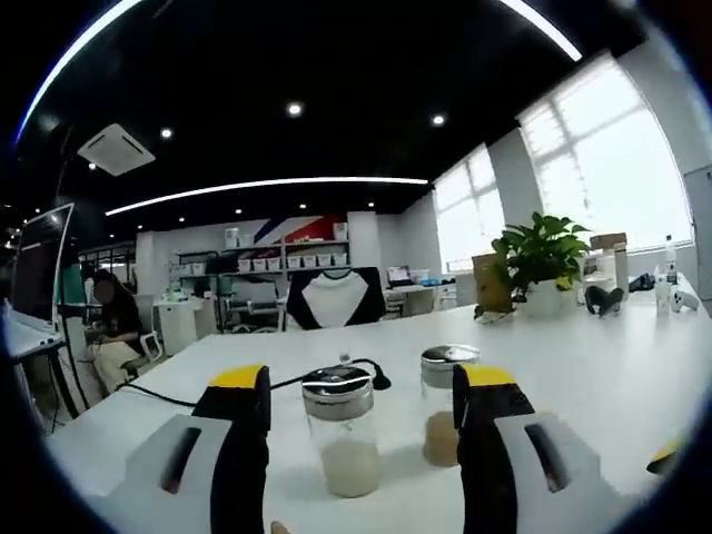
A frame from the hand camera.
farther from camera: the spot at pixel [435, 416] than the potted plant near [542, 261]?
=> No
Can you estimate how far the potted plant near [542, 261] is from the spot at pixel [357, 280] (m)? Digits only.
=> 0.80
Give the 3D distance separating the spot at pixel [434, 306] and the spot at pixel [427, 305]. I need it in m. Digits only.
=> 0.25
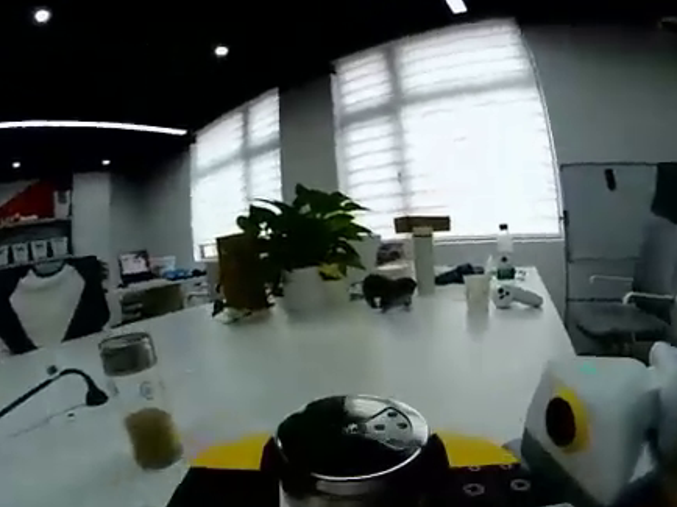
farther from camera: the potted plant near [298, 242] than the seasoning bottle near [350, 440]?
=> Yes
Can you estimate how far the spot at pixel [264, 97] is from the potted plant near [298, 242] (m)? Digits only.
=> 3.01
Give the 3D distance separating the spot at pixel [191, 286] and the spot at pixel [538, 214]. I need it in m. Digits only.
=> 2.98
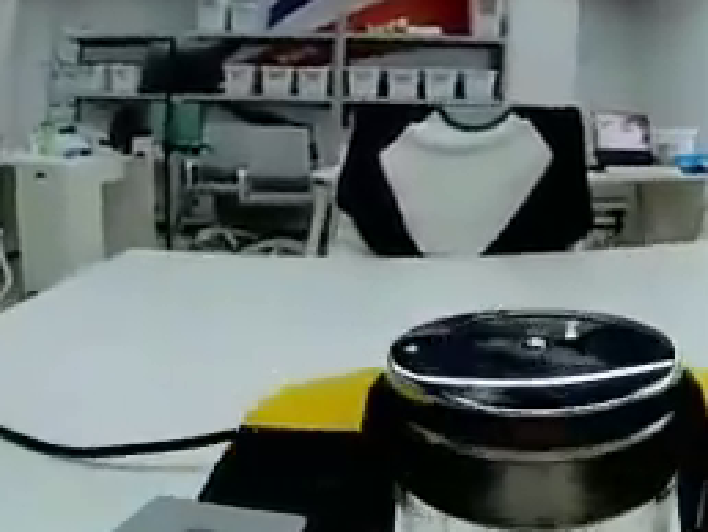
farther from camera: the spot at pixel [492, 431] than the spot at pixel [668, 289]?
=> No
Can you estimate how far the spot at pixel [657, 508] is from the black lid near [533, 368] (m)? Digits only.
=> 0.04
Give the 3D distance separating the spot at pixel [492, 431] and the spot at pixel [61, 267]. I need it in m. Digits only.
=> 3.40
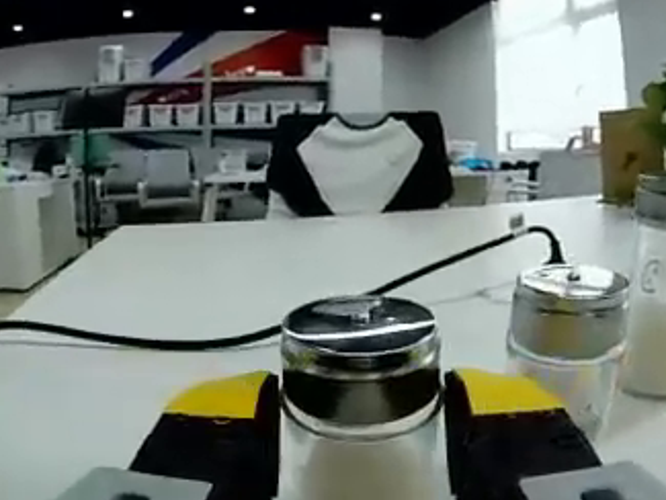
farther from camera: the spot at pixel [523, 29] than the spot at pixel [458, 306]?
=> Yes
Can you estimate how far the spot at pixel [458, 306] is from the spot at pixel [396, 189] (m)? Digits only.
=> 0.71
Give the 3D distance separating the spot at pixel [523, 29] and the spot at pixel [341, 474]. I need it in m. Digits only.
=> 4.30
